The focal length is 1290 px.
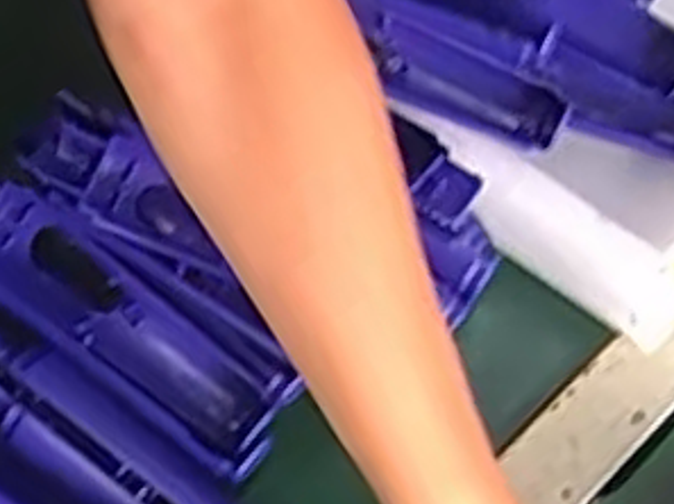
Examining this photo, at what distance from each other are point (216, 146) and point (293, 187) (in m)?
0.027

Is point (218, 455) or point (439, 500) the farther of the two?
point (218, 455)

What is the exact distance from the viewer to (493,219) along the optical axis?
601 mm

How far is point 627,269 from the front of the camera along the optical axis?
574mm

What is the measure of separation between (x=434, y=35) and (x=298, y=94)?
224 millimetres

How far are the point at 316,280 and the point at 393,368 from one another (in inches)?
1.51

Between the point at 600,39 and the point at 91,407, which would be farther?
the point at 600,39

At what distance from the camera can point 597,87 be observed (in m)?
0.626

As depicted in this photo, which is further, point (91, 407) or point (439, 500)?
point (91, 407)

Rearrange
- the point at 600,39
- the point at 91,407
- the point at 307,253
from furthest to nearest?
the point at 600,39 → the point at 91,407 → the point at 307,253

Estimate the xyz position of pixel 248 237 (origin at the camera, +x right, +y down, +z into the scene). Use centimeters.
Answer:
(-2.8, -0.5, 40.5)

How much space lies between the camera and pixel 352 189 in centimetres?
40.3

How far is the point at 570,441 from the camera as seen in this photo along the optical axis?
57.7 cm

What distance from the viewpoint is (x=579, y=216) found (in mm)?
577

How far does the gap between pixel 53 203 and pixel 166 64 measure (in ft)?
0.595

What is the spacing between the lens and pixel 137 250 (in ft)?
1.793

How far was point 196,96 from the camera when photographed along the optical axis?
1.277 ft

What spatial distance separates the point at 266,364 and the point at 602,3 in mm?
231

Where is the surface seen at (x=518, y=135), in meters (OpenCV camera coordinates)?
(0.079, -0.052, 0.588)

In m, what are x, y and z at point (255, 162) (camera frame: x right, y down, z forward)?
(-0.025, -0.027, 0.396)

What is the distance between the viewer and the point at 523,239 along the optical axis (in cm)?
59.8

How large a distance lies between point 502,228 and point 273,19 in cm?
23.9

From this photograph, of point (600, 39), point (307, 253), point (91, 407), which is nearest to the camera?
point (307, 253)
